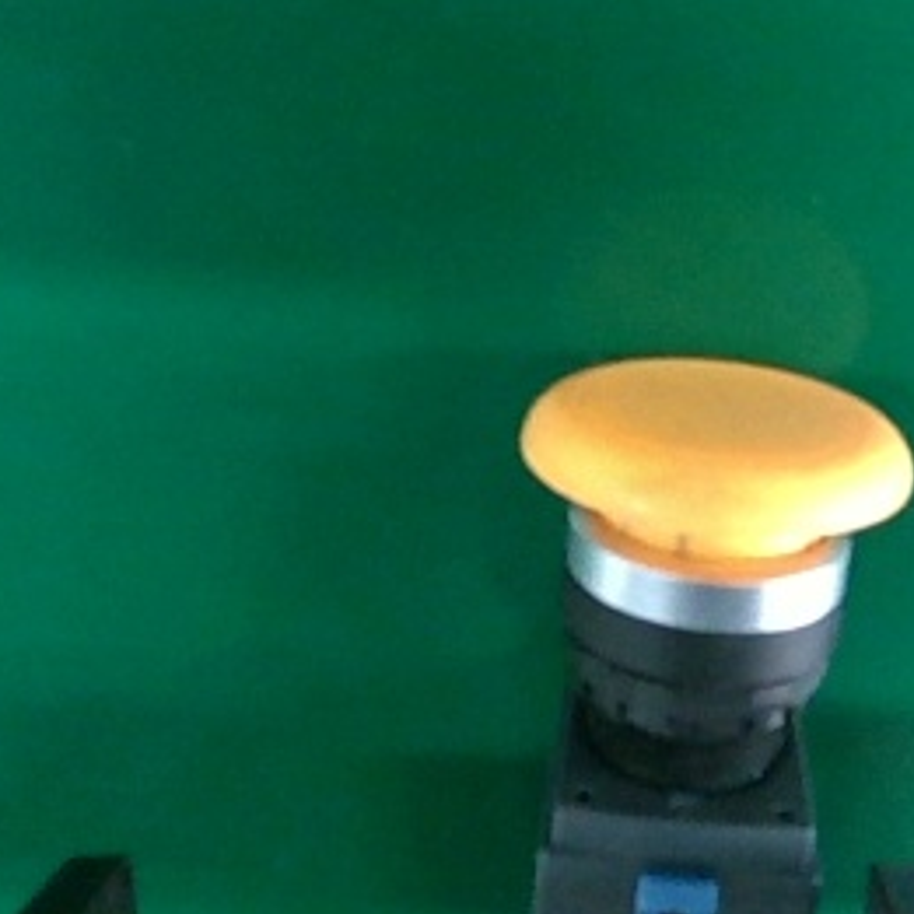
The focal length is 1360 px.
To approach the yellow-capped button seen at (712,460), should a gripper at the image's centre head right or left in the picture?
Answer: Right
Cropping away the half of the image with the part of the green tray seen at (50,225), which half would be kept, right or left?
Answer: Right
